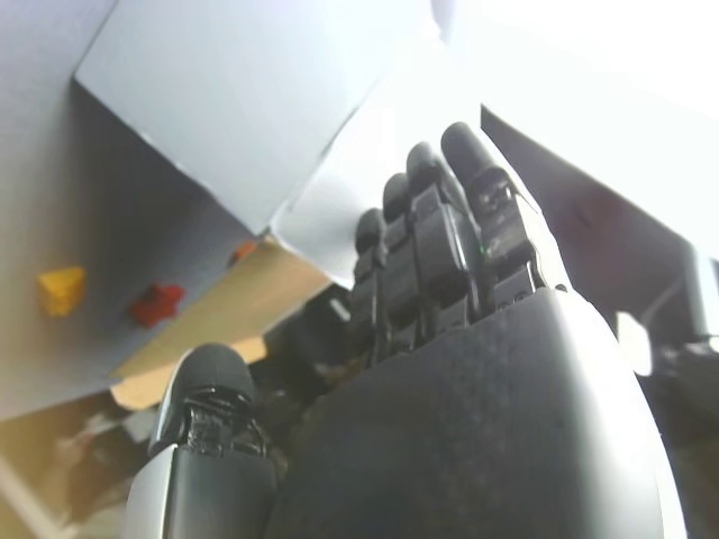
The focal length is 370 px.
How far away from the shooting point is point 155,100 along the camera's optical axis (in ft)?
0.68

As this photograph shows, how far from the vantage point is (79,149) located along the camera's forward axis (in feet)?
0.84

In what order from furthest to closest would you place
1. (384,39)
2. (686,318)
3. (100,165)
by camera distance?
(686,318)
(100,165)
(384,39)

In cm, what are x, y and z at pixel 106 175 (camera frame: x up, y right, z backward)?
(8.7, -21.7, -28.6)

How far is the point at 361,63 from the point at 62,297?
12.04 inches

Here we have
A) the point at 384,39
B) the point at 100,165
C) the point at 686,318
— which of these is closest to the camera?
the point at 384,39

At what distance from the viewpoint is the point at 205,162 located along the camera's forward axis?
0.657ft

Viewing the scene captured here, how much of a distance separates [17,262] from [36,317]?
0.234 ft

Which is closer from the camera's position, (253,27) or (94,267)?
(253,27)

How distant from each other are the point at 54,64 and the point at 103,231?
0.473ft

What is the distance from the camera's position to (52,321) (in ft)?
1.11

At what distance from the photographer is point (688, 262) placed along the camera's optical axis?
443 millimetres

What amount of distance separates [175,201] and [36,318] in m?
0.16

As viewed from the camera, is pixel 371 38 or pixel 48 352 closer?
pixel 371 38

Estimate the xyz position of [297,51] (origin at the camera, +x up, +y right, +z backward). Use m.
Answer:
(0.122, -0.045, -0.191)

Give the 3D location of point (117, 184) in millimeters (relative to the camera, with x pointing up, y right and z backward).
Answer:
(84, -218, -300)

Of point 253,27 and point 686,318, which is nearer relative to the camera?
point 253,27

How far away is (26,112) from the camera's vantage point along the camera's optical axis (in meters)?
0.22

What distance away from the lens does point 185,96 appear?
0.20 metres

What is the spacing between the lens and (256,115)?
0.19 metres

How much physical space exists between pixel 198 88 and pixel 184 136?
1.08 inches

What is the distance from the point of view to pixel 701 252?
1.438 ft
